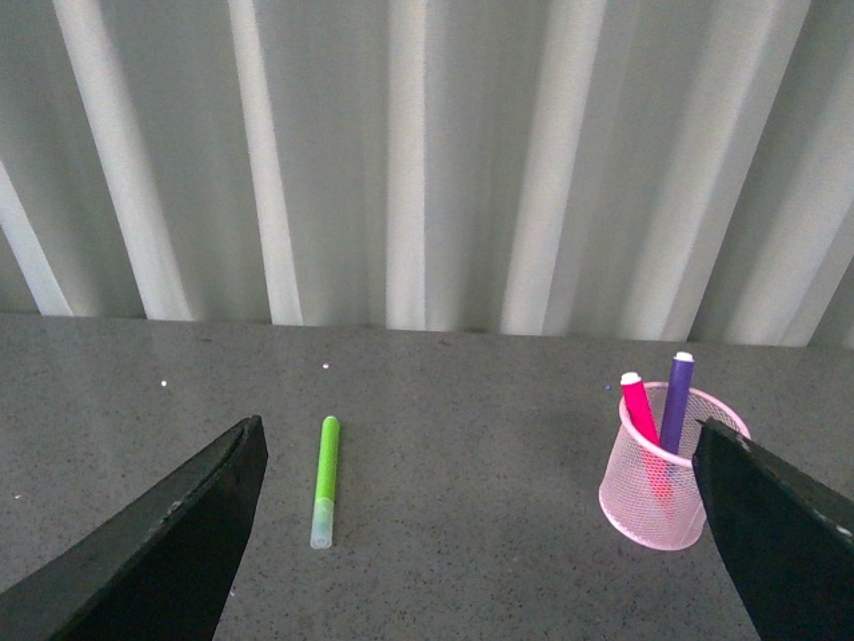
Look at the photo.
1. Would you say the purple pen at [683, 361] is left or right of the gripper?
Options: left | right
right
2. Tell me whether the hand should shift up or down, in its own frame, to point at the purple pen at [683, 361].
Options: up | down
down
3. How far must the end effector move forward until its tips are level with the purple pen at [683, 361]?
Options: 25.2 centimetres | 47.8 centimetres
25.2 centimetres
